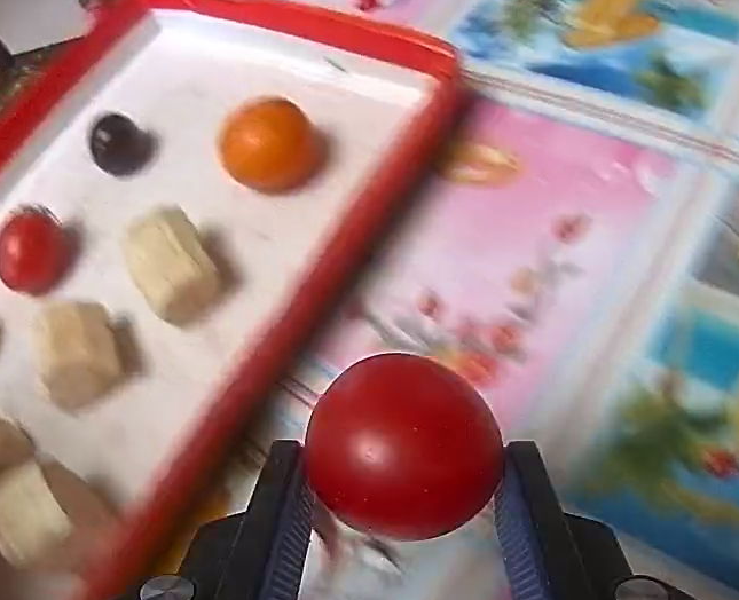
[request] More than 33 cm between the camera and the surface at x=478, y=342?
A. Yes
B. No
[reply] B.
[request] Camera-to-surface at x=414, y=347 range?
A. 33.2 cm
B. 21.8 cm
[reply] B.
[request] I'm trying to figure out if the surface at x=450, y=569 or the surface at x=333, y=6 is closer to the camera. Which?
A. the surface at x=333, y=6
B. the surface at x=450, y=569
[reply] B.
